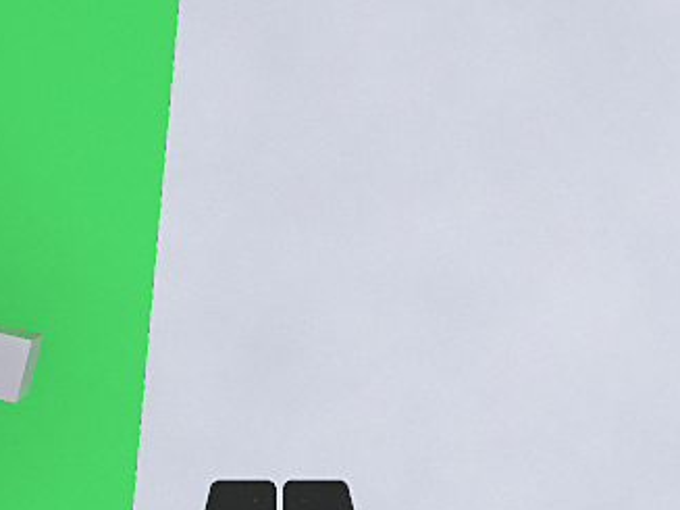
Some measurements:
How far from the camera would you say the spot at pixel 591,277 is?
0.224 meters.

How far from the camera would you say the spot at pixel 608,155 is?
0.222 meters.

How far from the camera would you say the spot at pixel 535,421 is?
0.223 meters.

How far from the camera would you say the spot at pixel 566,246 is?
0.222 meters.

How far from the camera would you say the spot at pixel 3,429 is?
0.197 meters.

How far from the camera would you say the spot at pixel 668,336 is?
0.228 meters.

